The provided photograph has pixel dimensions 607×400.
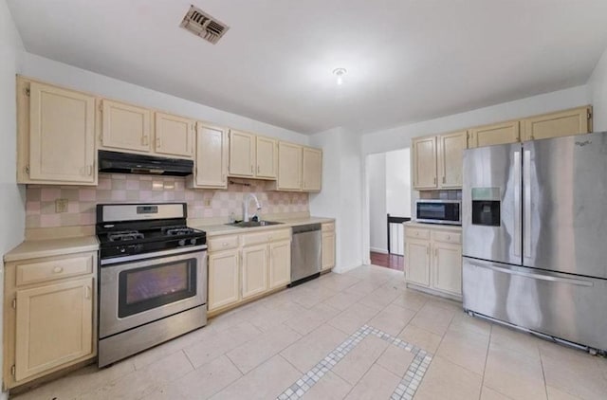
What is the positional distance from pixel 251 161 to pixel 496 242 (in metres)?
3.06

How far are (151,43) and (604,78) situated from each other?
155 inches

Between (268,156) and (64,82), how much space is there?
2214mm

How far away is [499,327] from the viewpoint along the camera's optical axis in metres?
2.39

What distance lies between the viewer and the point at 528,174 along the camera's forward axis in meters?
2.24

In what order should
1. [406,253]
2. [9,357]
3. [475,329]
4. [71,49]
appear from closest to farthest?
[9,357]
[71,49]
[475,329]
[406,253]

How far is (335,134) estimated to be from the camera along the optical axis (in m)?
4.14

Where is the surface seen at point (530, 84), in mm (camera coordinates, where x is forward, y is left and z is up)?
(2551, -2520, 1279)

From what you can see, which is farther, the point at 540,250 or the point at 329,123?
the point at 329,123

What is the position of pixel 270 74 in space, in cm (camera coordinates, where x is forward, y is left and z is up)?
(235, 33, 129)

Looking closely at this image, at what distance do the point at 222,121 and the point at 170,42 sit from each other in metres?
1.46

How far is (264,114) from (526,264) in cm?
358

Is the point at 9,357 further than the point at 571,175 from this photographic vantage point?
No

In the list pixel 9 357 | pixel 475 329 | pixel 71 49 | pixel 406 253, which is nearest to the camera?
pixel 9 357

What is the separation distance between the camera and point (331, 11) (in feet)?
5.13

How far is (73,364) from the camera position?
1.75 meters

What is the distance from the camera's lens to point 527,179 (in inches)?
88.5

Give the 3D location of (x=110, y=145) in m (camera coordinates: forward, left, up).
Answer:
(2.10, 1.77, 0.50)

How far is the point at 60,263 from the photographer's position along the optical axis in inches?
65.6

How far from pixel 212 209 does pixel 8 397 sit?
2154mm

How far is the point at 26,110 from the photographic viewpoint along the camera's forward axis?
1.75 metres

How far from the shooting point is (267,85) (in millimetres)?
2582

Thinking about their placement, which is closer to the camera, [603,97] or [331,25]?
[331,25]
